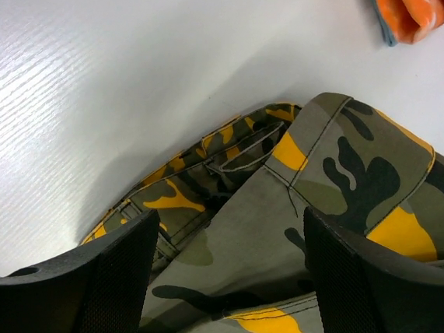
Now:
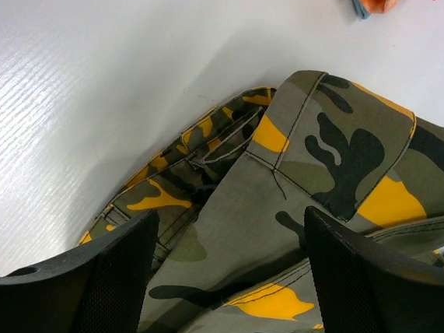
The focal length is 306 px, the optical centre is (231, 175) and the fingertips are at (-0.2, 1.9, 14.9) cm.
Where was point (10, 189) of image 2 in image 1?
[30, 171]
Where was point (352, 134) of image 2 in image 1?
[370, 162]
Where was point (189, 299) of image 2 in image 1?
[190, 301]
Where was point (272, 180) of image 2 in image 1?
[286, 196]
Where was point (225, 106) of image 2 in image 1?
[247, 117]
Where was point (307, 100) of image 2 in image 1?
[330, 123]
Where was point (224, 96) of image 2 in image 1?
[247, 106]
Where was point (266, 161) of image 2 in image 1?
[283, 178]
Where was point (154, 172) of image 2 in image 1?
[171, 172]
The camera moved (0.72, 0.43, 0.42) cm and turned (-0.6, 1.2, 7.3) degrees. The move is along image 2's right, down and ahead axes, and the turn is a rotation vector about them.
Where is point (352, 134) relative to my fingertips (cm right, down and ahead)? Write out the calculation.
In image 1: (370, 162)
Lens distortion: small
Corrected for the turn = (370, 162) rotated by (0.6, -1.2, -7.3) degrees = (360, 142)
Shift in x = 360 - 352 = 8 px, too small to triangulate
Depth ~ 20.5 cm
Right of the camera = (x - centre x) * depth / focal length = (352 - 231) * 20.5 / 306 = 8.1 cm
Down from the camera = (y - centre y) * depth / focal length = (134 - 175) * 20.5 / 306 = -2.7 cm
From the fingertips = (right, down, depth) - fingertips = (8.1, -2.7, 20.5) - (-0.2, 1.9, 14.9) = (8.3, -4.6, 5.6) cm
Would the fingertips close on that exact spot? no
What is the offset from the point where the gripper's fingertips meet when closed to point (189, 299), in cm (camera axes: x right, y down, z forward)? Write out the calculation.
In image 1: (190, 301)
Lens distortion: small
Corrected for the turn = (190, 301) rotated by (0.6, -1.2, -7.3) degrees = (200, 302)
Shift in x = 200 - 189 = 11 px
Pixels from centre = 200 - 231 = -31 px
Depth = (focal length * move right - pixels from centre * move ahead) / shift = (306 * 0.72 - (-31) * 0.42) / 11 = (220.32 - (-13.02)) / 11 = 233.34 / 11 = 21.2 cm
Right of the camera = (x - centre x) * depth / focal length = (189 - 231) * 21.2 / 306 = -2.9 cm
Down from the camera = (y - centre y) * depth / focal length = (299 - 175) * 21.2 / 306 = 8.6 cm
From the fingertips = (right, down, depth) - fingertips = (-2.9, 8.6, 21.2) - (-0.2, 1.9, 14.9) = (-2.7, 6.7, 6.3) cm
Would the fingertips close on that exact spot? no
